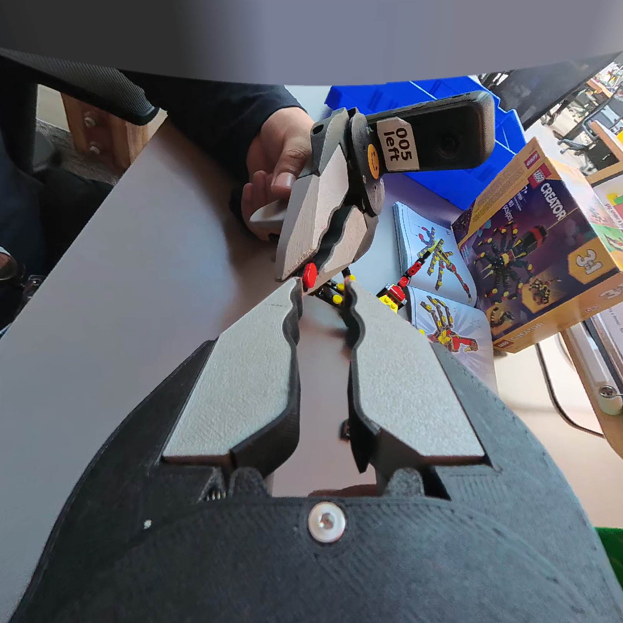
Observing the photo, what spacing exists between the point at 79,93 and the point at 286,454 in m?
0.474

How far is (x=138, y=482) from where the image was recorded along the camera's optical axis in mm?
60

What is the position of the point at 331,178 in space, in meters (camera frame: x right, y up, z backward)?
(0.013, 0.080, -0.183)

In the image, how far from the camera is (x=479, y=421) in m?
0.069

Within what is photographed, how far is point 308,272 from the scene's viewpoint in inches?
6.12

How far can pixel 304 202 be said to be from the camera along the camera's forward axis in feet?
0.543

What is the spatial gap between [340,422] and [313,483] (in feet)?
0.147

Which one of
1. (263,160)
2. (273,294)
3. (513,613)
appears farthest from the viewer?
(263,160)

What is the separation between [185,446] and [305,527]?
0.102 ft

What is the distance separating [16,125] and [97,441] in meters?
0.485

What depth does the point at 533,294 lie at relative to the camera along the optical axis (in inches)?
11.40

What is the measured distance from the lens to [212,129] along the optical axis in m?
0.289

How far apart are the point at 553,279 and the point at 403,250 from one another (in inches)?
5.76

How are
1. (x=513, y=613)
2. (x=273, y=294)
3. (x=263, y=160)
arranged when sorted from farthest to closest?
(x=263, y=160), (x=273, y=294), (x=513, y=613)

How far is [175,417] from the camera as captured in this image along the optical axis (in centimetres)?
7.3

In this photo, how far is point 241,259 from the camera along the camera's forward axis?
26.7cm

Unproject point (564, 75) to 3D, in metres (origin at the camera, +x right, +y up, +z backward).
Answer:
(0.988, 0.922, -1.151)

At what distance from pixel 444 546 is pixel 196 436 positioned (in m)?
0.051

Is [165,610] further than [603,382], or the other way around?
[603,382]

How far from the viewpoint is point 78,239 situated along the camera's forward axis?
221 mm

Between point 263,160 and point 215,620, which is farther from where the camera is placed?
point 263,160

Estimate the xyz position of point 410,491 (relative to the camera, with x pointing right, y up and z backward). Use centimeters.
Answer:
(1.8, -3.3, -5.6)

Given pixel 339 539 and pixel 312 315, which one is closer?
pixel 339 539
